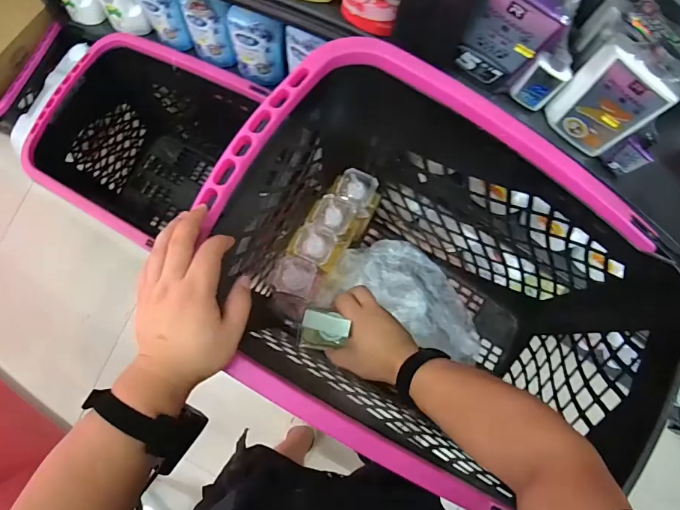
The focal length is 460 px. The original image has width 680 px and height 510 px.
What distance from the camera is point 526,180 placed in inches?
19.95

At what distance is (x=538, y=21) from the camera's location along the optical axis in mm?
416

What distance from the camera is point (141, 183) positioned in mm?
1247

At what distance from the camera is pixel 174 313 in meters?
0.355

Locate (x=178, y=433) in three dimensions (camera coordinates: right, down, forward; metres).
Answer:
(-0.145, 0.158, 0.372)

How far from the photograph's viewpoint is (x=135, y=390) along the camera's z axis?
330 millimetres

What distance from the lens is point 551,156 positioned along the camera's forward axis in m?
0.458

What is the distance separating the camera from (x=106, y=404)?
326mm

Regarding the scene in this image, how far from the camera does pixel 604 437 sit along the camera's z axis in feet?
1.631

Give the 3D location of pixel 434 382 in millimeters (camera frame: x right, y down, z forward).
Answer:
(100, 131, 462)

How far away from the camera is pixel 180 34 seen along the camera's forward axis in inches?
32.82

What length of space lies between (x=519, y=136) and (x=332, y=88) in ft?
0.710

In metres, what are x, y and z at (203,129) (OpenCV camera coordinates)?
(-0.332, -0.317, 1.081)

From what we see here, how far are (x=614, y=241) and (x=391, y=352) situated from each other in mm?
310
